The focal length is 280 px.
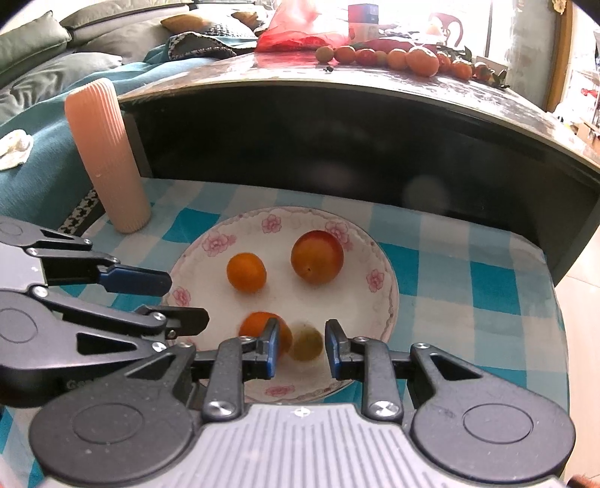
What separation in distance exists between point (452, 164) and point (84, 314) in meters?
0.300

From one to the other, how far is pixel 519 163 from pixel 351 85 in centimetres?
17.7

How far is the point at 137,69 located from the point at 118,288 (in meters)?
0.675

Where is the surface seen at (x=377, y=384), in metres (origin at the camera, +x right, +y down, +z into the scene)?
(0.020, 0.033, 0.068)

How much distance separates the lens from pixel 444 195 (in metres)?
0.261

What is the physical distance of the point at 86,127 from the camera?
190 mm

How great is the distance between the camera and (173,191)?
0.355 metres

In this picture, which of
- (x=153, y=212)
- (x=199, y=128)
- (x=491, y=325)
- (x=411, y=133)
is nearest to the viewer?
(x=491, y=325)

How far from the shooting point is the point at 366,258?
0.228 m

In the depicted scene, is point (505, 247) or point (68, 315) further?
point (505, 247)

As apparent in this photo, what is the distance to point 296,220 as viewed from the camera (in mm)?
264

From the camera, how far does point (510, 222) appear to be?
9.77 inches

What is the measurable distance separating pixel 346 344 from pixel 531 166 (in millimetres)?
258

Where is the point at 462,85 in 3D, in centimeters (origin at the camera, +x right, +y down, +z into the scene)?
(22.3, -24.4, 28.3)

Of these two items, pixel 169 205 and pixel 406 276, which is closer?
pixel 406 276

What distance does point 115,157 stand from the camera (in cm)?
23.0

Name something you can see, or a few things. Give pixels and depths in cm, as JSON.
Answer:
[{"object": "red-orange plum", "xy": [317, 256], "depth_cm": 21.4}, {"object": "blue-and-white checked cloth", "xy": [443, 270], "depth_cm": 24.3}, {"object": "floral-rimmed plate", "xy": [386, 285], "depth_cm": 20.3}, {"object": "blurred greenish-brown fruit", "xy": [306, 342], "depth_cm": 19.2}, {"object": "smaller orange fruit", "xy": [246, 272], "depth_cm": 21.7}, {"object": "ribbed pink cylinder", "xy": [109, 158], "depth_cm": 22.4}]

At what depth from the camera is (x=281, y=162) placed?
29.9 cm
